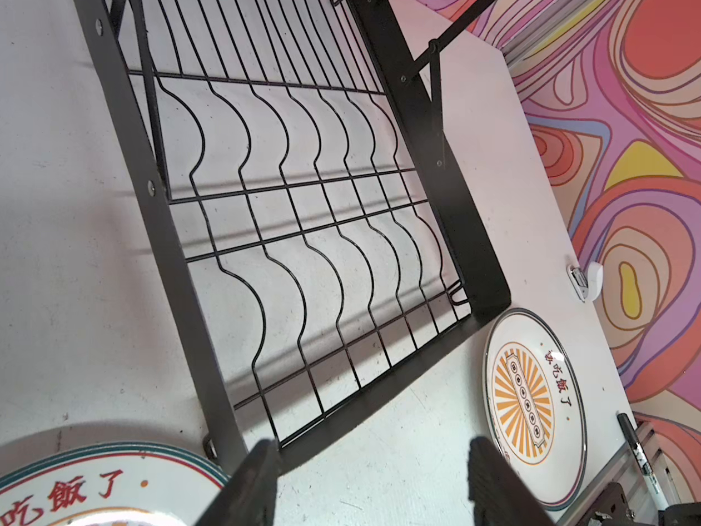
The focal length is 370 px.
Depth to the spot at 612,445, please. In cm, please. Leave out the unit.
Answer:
53
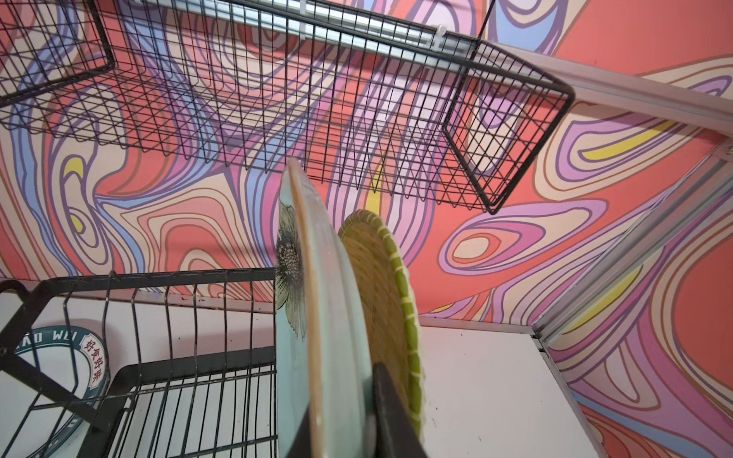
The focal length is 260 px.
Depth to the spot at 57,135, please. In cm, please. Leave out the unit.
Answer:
32
